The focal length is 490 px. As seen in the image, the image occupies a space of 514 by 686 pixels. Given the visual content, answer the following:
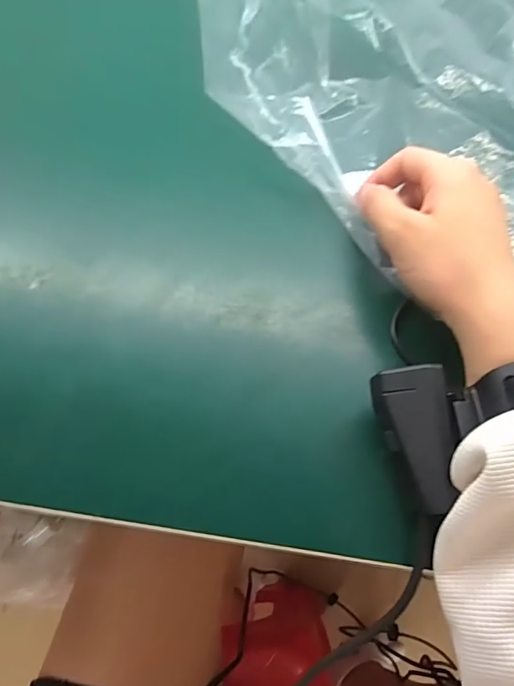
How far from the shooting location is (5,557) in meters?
0.444

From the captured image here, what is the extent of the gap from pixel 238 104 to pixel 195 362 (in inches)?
6.65

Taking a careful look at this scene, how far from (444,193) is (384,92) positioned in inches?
5.35

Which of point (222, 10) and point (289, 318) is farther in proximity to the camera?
point (222, 10)

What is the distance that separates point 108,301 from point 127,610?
0.869 ft

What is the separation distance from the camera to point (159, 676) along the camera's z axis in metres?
0.383

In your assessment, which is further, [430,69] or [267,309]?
[430,69]

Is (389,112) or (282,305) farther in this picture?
(389,112)

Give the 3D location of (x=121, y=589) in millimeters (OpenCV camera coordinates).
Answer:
(-112, 205, 397)

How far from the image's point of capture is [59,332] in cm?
28.4

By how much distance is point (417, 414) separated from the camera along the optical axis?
0.219m

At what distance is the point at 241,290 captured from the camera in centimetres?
29.6

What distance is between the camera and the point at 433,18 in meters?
0.371

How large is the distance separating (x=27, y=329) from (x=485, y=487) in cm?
25.0

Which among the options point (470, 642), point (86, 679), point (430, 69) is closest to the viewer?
point (470, 642)

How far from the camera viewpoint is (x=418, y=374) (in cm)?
22.4

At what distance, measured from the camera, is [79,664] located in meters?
0.374

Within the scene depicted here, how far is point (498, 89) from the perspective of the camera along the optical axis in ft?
1.003

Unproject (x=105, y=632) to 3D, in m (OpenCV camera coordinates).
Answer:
(-0.122, 0.235, 0.384)

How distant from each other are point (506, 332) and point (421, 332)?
6.4 cm

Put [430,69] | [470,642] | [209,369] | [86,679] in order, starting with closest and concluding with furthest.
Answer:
[470,642] < [209,369] < [430,69] < [86,679]

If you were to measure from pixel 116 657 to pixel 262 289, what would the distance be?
0.318 metres

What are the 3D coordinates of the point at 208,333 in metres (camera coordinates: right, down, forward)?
(-0.027, -0.004, 0.283)
